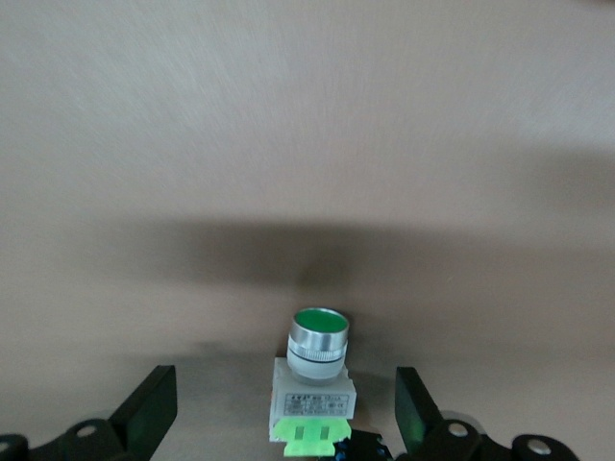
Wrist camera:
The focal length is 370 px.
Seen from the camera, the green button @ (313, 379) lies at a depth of 16.5 cm.
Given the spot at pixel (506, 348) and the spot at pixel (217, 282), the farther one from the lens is the spot at pixel (506, 348).
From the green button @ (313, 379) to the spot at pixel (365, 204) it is 8.4 cm.
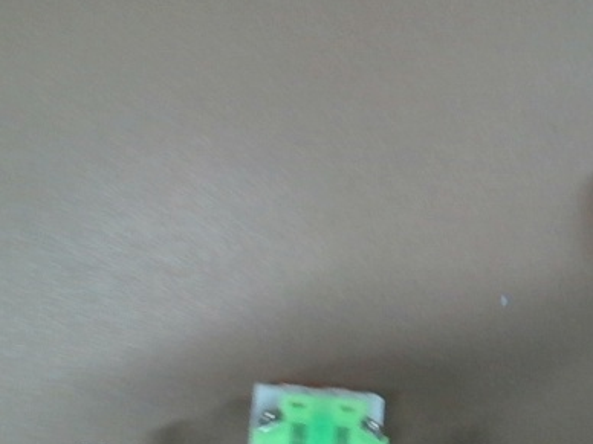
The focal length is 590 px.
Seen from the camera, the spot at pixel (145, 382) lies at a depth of 17.9 cm.
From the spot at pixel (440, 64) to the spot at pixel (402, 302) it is 8.1 cm.
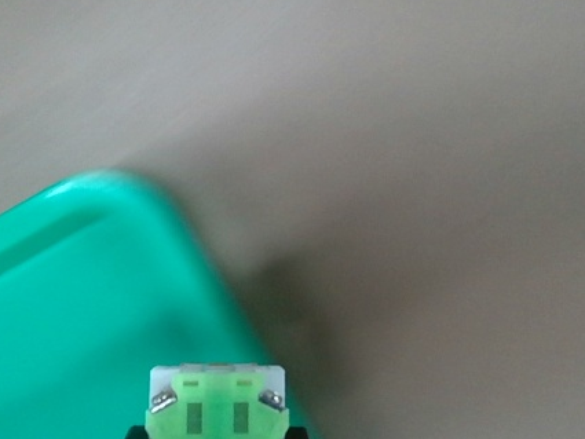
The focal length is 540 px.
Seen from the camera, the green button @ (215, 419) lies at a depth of 14.1 cm.
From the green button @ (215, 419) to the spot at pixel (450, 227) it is 17.4 cm.
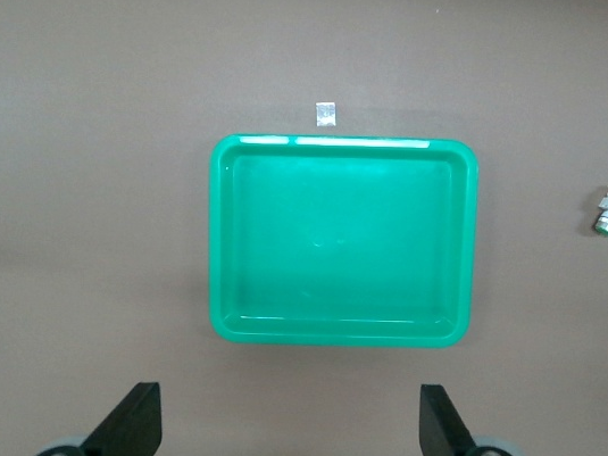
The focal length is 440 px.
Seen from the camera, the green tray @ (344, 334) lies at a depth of 56.8 cm.
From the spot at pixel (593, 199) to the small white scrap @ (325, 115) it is 37.0 cm.
